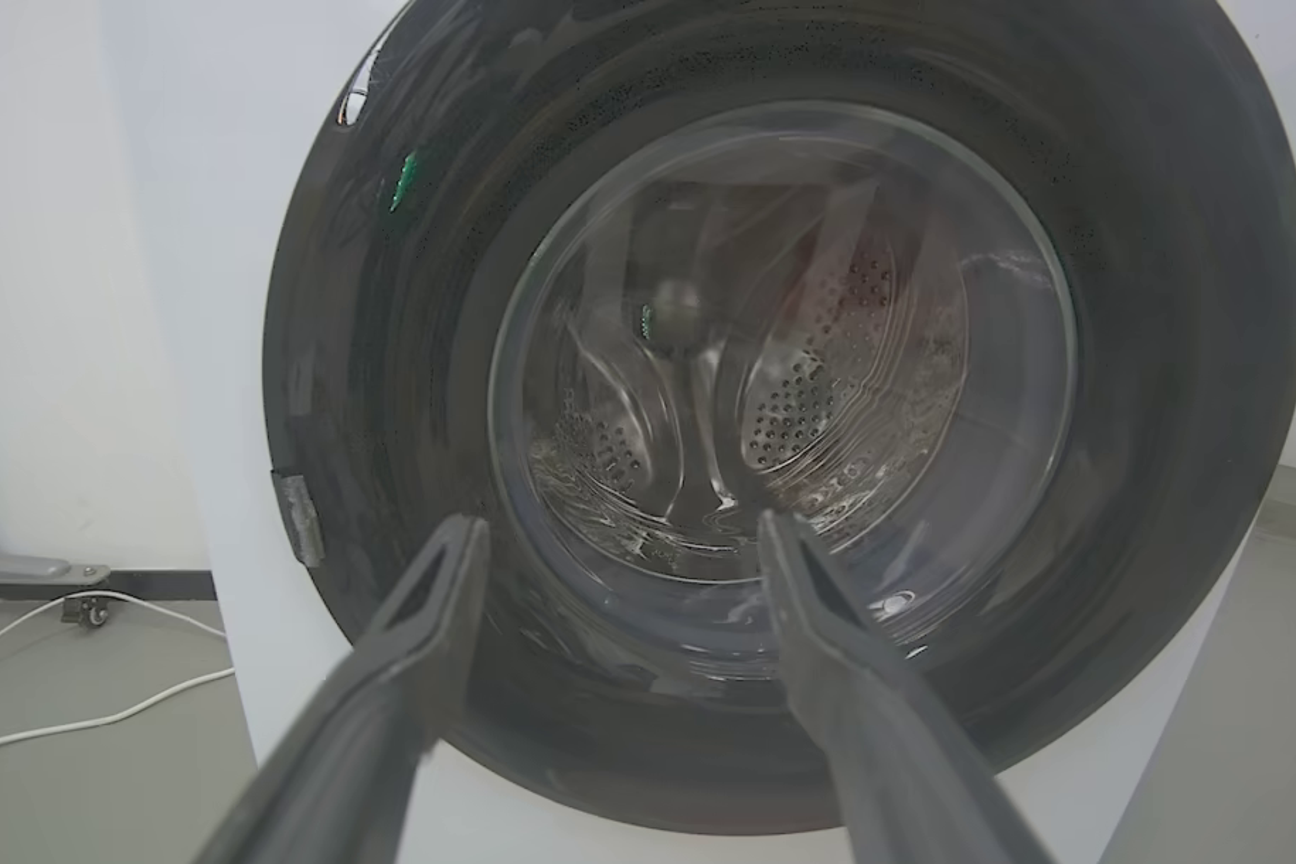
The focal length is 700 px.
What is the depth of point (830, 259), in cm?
36.5
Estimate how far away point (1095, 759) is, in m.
0.484
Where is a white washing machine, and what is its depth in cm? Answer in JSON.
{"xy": [992, 179], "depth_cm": 30.9}
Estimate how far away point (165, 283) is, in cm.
31.4
